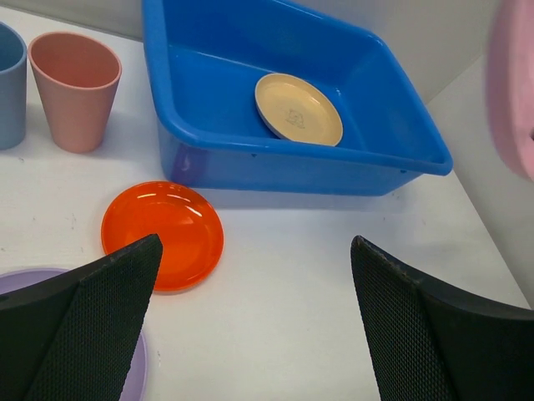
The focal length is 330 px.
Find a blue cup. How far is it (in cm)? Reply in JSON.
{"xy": [12, 139], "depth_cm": 38.3}
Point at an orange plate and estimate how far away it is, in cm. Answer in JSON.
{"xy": [168, 209], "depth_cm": 43.9}
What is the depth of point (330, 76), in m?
0.77
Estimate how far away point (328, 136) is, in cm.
66.7
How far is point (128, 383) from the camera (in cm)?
32.6
